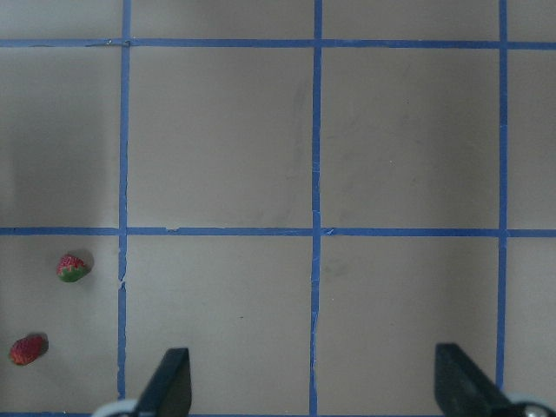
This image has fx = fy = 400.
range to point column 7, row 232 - 505 millimetres
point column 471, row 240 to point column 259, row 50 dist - 358 millimetres
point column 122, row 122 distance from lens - 506 millimetres
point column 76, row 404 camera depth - 508 millimetres
